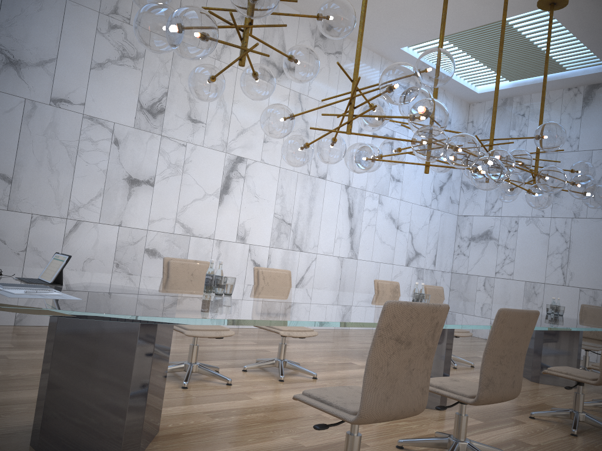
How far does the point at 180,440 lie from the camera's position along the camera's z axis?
9.86 feet

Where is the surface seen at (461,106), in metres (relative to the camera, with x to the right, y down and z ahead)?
(3.49, -2.58, 11.31)

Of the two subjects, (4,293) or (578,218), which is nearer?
(4,293)

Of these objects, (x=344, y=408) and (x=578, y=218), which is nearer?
(x=344, y=408)

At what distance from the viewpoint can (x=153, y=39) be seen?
9.63ft

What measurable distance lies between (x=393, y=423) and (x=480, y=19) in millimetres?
6282

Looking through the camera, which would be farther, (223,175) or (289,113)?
(223,175)

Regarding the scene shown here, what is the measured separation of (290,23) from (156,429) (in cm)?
675

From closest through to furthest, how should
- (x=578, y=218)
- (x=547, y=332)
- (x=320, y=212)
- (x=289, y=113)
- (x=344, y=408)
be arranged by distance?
(x=344, y=408) → (x=289, y=113) → (x=547, y=332) → (x=320, y=212) → (x=578, y=218)

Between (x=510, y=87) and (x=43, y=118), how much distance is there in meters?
8.44

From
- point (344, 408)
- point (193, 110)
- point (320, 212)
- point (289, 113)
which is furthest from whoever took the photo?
point (320, 212)

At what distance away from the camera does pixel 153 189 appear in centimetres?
675

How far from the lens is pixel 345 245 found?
9.12 m

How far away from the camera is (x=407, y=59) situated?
375 inches

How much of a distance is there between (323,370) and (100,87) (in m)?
4.22

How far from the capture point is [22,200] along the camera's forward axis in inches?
227

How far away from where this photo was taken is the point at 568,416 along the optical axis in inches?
176

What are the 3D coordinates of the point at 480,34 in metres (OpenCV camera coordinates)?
(2.90, -3.09, 8.43)

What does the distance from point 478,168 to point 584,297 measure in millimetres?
6395

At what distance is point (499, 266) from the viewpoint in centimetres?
1047

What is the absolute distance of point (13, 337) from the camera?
5.14 metres

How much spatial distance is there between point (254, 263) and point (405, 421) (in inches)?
168

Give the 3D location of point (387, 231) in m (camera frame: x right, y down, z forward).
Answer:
(1.64, 0.12, 9.83)
